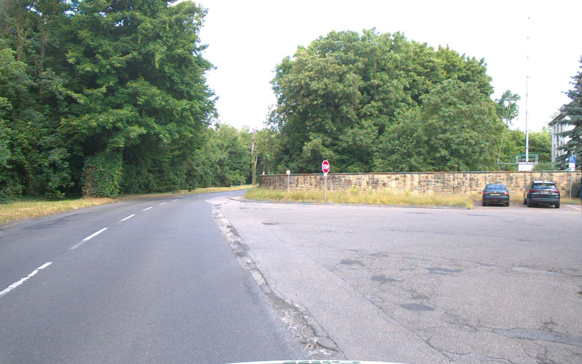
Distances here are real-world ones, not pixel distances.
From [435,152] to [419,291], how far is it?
4486 centimetres

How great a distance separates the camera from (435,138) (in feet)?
163

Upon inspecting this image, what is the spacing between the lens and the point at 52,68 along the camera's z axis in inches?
1352

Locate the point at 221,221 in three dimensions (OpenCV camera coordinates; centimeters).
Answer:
(-253, 139, 1671)

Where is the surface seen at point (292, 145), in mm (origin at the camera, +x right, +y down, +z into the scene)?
(-367, -4037, 62465)

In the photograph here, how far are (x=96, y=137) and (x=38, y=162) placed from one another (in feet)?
14.8

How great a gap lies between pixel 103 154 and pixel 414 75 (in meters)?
40.9

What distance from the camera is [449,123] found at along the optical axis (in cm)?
5014

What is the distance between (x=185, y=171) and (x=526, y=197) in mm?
36544

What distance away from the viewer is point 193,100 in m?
37.6

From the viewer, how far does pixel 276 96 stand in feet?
205

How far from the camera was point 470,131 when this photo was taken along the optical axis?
4917 cm

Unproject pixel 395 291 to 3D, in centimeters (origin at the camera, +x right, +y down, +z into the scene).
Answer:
(142, 152, 694)

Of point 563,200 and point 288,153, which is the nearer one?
point 563,200

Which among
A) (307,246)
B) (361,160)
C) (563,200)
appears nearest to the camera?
(307,246)

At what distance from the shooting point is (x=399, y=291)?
276 inches

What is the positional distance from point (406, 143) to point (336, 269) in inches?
1713

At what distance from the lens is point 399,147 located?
162 ft

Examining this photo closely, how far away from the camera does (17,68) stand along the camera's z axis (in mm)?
26861

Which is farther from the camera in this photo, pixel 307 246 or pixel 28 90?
pixel 28 90

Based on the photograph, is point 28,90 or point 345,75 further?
point 345,75

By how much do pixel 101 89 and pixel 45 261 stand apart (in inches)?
1088

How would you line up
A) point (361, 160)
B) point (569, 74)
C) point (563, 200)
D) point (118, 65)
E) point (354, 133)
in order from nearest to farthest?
point (118, 65)
point (563, 200)
point (569, 74)
point (354, 133)
point (361, 160)
